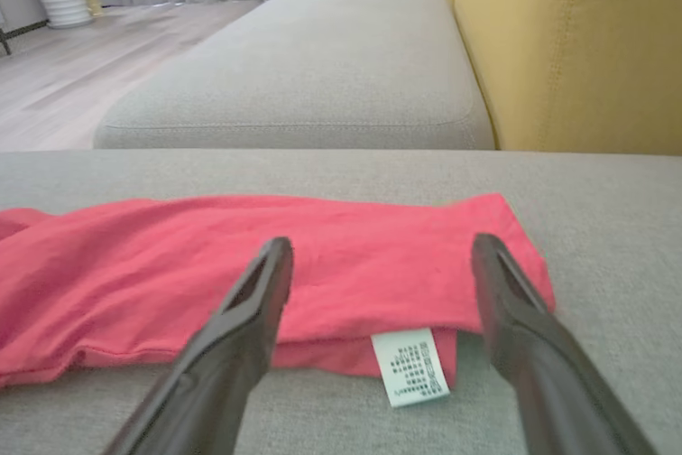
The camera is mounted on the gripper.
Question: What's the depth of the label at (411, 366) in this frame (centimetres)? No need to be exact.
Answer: about 19 centimetres

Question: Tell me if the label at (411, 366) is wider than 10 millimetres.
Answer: yes

